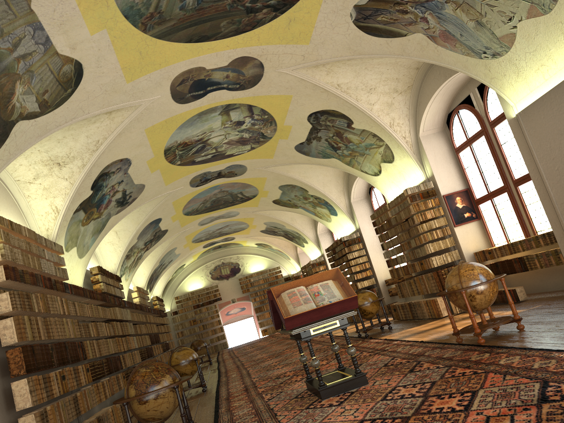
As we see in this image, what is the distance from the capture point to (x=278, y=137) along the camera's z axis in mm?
16958

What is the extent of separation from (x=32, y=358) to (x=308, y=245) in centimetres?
2362

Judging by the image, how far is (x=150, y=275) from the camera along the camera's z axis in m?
28.6

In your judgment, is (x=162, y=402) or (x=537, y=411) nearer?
(x=537, y=411)

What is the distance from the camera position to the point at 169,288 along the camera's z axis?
37.9 metres

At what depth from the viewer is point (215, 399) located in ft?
37.9

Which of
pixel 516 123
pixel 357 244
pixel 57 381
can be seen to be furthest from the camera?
pixel 357 244

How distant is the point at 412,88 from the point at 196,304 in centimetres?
2804

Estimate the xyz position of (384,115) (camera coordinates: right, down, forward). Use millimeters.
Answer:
(3013, -3090, 14325)

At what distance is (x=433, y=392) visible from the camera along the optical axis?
615 cm

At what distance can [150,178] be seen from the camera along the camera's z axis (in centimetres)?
1658

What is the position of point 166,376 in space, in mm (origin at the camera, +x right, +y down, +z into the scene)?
(-1814, 2440, 7678)

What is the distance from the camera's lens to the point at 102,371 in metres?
13.4

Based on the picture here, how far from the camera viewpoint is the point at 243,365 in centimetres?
1798

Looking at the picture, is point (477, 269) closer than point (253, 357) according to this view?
Yes

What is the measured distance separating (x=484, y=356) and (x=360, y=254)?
14.6m

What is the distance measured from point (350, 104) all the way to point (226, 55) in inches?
167

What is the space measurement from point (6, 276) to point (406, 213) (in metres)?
10.6

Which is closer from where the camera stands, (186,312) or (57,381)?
(57,381)

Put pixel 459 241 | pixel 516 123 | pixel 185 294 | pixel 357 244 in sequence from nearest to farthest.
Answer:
pixel 516 123 → pixel 459 241 → pixel 357 244 → pixel 185 294

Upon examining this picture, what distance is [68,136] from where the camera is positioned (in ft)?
37.9

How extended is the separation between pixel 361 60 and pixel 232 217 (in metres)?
17.3

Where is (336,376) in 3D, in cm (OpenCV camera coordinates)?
(94, 268, 845)
